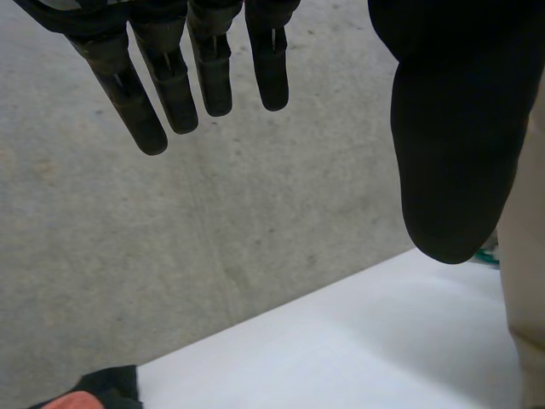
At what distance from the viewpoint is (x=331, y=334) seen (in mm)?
545

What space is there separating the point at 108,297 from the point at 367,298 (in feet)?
1.62

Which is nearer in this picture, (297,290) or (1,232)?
(1,232)

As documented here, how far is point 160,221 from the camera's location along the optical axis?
666mm

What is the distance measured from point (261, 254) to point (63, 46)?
0.56 meters

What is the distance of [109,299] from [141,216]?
168mm

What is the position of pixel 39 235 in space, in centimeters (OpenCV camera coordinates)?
(-41.6, 5.0, 59.0)

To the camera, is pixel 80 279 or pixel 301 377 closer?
pixel 301 377

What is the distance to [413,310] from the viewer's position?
0.55 m

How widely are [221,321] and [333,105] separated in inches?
22.28

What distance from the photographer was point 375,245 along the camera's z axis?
85.2 cm

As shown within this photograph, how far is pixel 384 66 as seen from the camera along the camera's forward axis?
878 mm

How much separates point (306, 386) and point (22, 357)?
0.50 meters

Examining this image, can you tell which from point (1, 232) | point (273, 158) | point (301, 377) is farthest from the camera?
point (273, 158)

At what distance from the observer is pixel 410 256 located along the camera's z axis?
834mm

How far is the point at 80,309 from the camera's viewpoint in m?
0.61

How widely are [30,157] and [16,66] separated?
0.16 metres

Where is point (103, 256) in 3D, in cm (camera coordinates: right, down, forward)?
(-32.0, 9.3, 62.6)

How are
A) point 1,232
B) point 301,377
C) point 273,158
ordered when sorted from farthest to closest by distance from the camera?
point 273,158
point 1,232
point 301,377

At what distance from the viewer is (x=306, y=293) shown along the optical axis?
0.78 meters

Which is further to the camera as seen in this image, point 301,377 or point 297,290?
point 297,290

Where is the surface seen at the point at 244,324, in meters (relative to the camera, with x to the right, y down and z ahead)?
(-0.060, 0.247, 0.707)

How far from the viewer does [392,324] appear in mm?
520
